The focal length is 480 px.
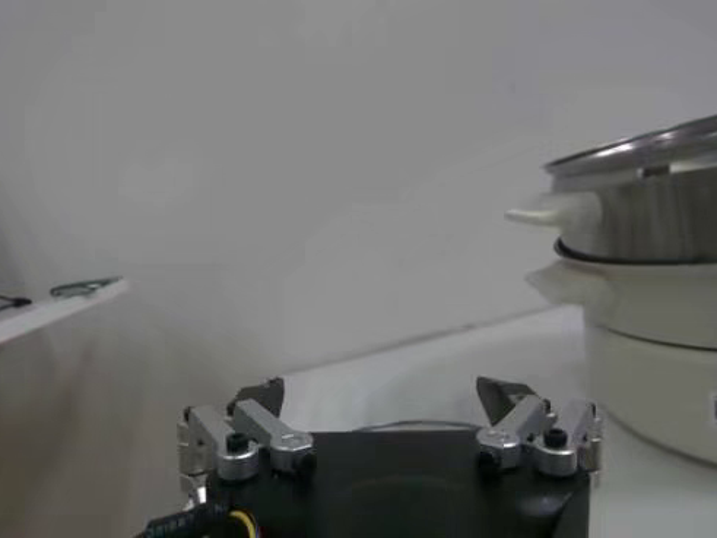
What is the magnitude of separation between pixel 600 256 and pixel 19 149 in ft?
2.59

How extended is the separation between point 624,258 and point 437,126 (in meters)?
0.41

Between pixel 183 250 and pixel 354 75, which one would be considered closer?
pixel 354 75

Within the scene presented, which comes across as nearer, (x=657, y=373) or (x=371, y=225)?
(x=657, y=373)

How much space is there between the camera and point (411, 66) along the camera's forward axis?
2.174 ft

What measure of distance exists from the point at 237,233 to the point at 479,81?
40.7 centimetres

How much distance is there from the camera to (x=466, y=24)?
64.9 centimetres

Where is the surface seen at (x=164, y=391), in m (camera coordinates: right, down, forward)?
(-0.312, 0.196, 0.765)

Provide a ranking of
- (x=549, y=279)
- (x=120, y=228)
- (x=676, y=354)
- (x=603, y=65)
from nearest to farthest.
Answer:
(x=676, y=354) < (x=549, y=279) < (x=603, y=65) < (x=120, y=228)

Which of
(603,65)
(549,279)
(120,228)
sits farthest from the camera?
(120,228)

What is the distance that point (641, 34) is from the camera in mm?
641

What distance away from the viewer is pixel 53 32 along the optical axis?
677 millimetres

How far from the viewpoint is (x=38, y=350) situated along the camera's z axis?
2.503 ft

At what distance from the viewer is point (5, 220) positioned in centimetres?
72.8

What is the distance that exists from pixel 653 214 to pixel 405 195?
0.42 m

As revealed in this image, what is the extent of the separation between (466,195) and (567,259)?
32.5 centimetres

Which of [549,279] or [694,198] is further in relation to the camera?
[549,279]

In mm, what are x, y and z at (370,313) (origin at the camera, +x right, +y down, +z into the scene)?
(17, 67, 729)

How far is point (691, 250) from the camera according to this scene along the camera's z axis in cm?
28.6

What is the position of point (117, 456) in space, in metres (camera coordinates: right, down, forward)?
(-0.402, 0.312, 0.789)

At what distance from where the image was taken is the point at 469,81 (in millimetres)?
662

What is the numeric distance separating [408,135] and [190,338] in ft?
1.48

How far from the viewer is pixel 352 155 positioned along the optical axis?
2.257 ft
